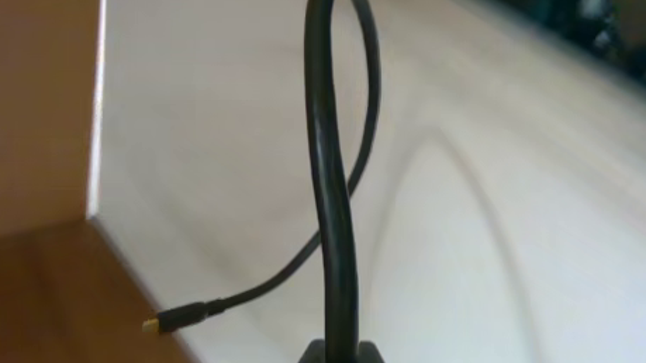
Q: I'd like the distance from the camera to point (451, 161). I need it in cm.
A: 23.3 centimetres
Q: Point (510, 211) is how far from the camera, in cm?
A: 21.5 centimetres
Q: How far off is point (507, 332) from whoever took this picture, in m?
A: 0.226 metres
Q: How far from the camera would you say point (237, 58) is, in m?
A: 0.328 metres
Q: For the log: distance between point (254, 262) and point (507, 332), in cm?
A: 20.1 centimetres
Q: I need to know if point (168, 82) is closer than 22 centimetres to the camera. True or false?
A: false
